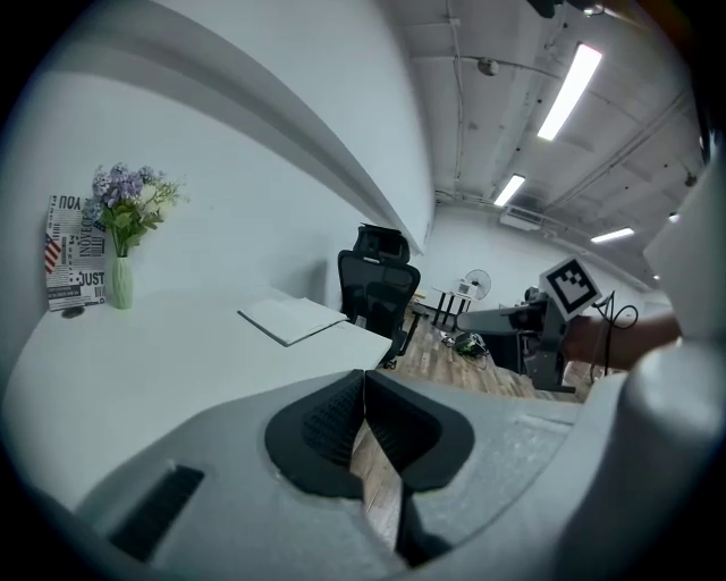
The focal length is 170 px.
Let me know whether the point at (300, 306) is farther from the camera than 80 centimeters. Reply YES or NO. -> NO
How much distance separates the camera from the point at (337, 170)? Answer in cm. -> 89.1
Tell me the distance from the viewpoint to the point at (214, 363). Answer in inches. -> 8.9
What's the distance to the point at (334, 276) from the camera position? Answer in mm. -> 1209
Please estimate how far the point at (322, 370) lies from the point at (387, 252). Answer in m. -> 0.751
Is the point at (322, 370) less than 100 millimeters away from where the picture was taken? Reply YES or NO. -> NO
